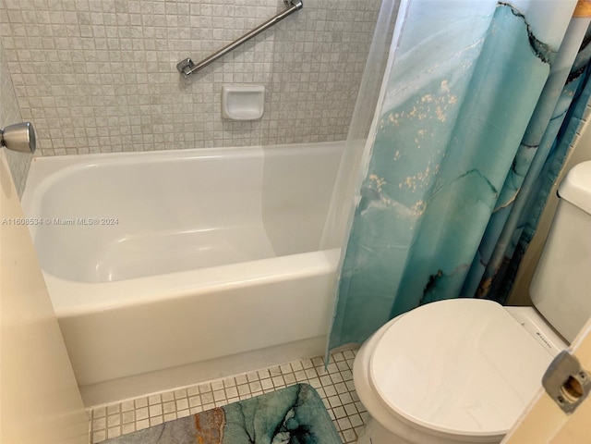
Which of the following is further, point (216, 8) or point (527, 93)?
point (216, 8)

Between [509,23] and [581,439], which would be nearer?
[581,439]

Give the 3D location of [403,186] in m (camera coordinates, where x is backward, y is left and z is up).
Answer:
(-1.18, -0.29, 0.09)

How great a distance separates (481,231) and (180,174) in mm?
1126

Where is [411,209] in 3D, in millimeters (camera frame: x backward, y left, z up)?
(-1229, -321, 35)

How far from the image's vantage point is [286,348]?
1.51 m

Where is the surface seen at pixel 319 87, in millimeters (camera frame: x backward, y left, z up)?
(-1807, -96, 547)

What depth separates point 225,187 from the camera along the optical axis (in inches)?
73.4

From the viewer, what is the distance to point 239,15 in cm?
157

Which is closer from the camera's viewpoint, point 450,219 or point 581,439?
point 581,439

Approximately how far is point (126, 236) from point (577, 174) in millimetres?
1555

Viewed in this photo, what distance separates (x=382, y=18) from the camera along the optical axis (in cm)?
100

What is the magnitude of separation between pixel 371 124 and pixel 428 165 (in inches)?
7.7

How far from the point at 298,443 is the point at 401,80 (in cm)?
105

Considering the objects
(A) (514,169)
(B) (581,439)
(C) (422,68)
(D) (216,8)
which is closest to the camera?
(B) (581,439)

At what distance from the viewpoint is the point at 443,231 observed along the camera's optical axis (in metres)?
1.37

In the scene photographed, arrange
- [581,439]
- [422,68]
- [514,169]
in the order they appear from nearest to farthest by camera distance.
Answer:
[581,439] → [422,68] → [514,169]

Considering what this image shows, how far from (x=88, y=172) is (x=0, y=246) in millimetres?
1027

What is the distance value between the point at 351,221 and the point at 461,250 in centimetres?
38

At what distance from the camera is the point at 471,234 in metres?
1.31

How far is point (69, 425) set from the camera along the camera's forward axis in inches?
39.8

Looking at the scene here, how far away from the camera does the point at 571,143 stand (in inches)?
48.0

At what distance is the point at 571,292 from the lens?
3.64ft
